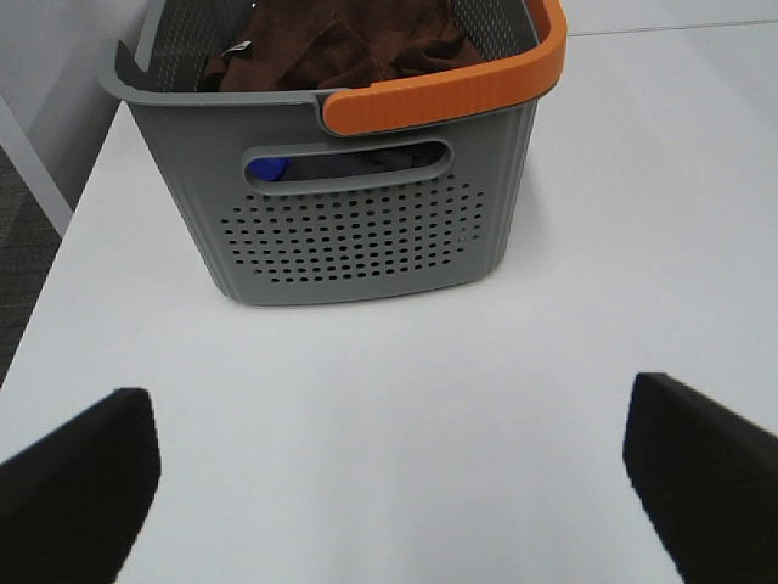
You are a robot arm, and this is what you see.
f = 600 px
[request] Where does the blue cloth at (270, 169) sit, left or right, with respect to the gripper?
[reply] Left.
[request] How far does the basket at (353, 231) sit to either side of the jaws (millimeters)?
[reply] 18 mm to the left.
[request] In this image, how far are the gripper's fingertips from the dark reddish-brown towel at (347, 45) (millimeters)?
[reply] 424 mm.
[request] how much further does the gripper need to advance to be level with the blue cloth
Report lengths in millimeters.
[reply] 268 mm.
[request] Compute the distance along the gripper's forward axis from the finger tips to the basket. Report lengths in millimeters.
[reply] 270 mm.
